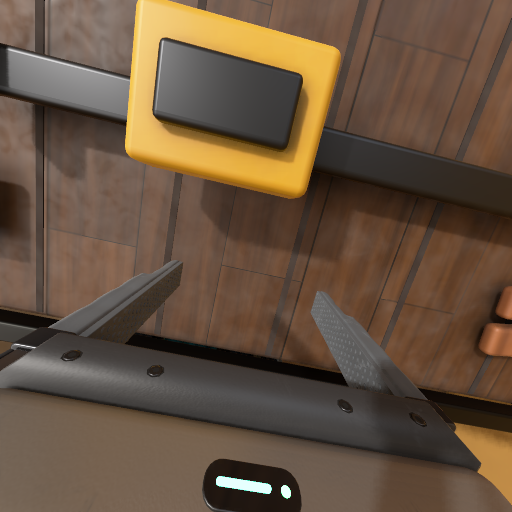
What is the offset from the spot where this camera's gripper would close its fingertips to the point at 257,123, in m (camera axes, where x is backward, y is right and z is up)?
(0.024, 0.008, 0.142)

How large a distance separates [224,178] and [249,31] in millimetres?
118

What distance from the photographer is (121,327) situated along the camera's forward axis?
10.9 cm

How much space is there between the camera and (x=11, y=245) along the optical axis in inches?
12.74

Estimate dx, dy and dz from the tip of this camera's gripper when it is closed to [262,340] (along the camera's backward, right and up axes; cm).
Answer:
(-15.8, 1.8, -11.2)

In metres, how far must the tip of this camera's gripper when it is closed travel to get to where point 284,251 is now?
0.14

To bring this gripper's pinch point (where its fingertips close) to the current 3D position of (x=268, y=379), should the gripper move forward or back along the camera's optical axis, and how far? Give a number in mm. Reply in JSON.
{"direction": "back", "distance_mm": 136}

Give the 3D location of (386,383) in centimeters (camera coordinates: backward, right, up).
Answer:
(-9.9, 6.0, -5.8)

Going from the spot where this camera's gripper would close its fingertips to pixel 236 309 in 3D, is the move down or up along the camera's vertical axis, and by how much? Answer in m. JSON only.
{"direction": "down", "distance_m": 0.056}

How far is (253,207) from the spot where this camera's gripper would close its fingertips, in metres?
0.15

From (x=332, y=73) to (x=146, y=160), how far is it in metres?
0.18

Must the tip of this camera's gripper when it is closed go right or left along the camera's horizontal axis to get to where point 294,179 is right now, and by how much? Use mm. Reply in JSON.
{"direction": "right", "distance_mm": 44}

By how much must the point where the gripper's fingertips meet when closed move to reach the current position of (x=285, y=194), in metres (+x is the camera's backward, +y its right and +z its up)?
(-0.010, 0.036, 0.092)

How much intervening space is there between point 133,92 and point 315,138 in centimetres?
16.6

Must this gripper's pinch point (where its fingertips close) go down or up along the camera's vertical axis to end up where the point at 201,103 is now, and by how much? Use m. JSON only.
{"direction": "up", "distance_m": 0.156}

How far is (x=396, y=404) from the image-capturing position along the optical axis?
0.236ft

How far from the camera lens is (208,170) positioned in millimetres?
204

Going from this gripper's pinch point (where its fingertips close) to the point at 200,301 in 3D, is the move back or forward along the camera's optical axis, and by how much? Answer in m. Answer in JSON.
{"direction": "forward", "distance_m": 0.141}

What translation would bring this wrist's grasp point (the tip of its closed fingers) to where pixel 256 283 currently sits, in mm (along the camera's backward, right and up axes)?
(-135, 8, -13)

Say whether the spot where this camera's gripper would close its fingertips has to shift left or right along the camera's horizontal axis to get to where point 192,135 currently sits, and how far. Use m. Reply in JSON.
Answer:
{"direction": "left", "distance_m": 0.051}
